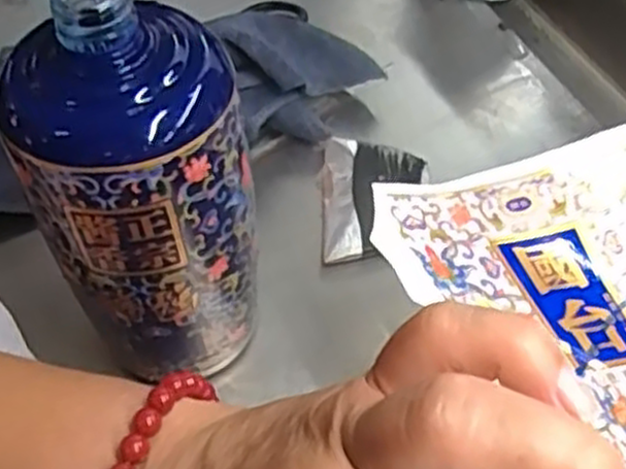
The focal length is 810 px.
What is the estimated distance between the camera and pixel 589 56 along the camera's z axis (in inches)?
22.51

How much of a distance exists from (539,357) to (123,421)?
0.120 m

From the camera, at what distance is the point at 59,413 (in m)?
0.235

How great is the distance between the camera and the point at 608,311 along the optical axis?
331 mm

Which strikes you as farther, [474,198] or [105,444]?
[474,198]

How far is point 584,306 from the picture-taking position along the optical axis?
32.8 cm

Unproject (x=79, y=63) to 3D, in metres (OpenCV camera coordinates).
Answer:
(-0.075, -0.055, 0.258)

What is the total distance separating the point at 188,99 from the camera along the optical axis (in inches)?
10.65

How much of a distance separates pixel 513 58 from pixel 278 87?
0.545 feet

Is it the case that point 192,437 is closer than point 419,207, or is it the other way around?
point 192,437

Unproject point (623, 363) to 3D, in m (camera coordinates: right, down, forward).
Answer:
(0.120, 0.050, 0.313)

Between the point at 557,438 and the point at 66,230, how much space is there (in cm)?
19.6

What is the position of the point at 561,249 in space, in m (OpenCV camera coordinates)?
(0.106, 0.007, 0.344)

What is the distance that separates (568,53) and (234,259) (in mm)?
361

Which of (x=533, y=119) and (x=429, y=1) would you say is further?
(x=429, y=1)

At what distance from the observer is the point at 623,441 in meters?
0.283

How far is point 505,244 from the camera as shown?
34.1 cm

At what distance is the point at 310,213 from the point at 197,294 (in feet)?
0.453

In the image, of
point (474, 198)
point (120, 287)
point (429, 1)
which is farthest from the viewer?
point (429, 1)

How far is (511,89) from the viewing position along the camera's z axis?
0.501m

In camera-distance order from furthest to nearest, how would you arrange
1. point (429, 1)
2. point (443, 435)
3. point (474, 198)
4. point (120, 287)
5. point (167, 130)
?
point (429, 1)
point (474, 198)
point (120, 287)
point (167, 130)
point (443, 435)

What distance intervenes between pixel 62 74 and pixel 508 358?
177mm

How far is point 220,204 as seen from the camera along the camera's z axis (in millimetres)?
294
